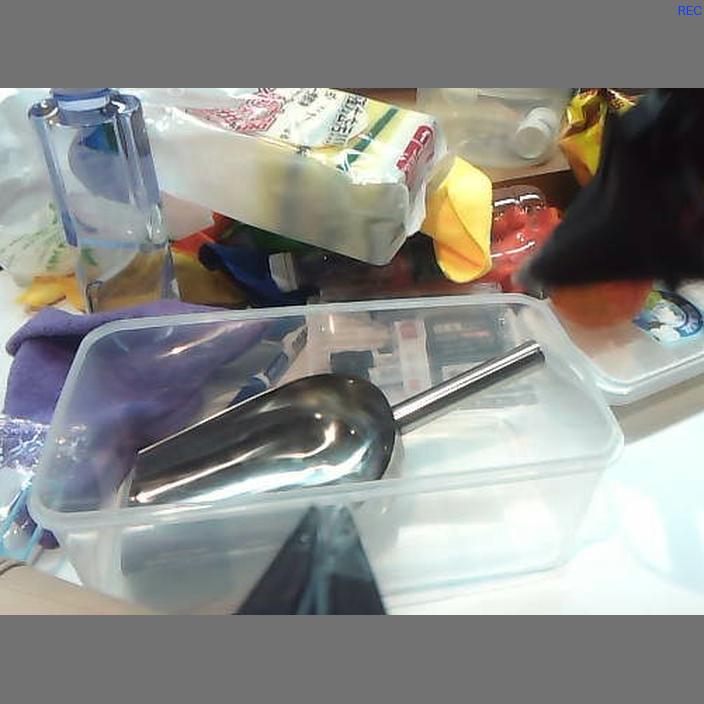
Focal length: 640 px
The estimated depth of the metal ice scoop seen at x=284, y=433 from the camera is 396 millimeters.
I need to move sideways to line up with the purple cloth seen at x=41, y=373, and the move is 216 millimeters left.
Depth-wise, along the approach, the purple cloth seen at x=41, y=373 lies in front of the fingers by 260 millimeters.
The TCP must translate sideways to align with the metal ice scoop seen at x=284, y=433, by 60 millimeters left.
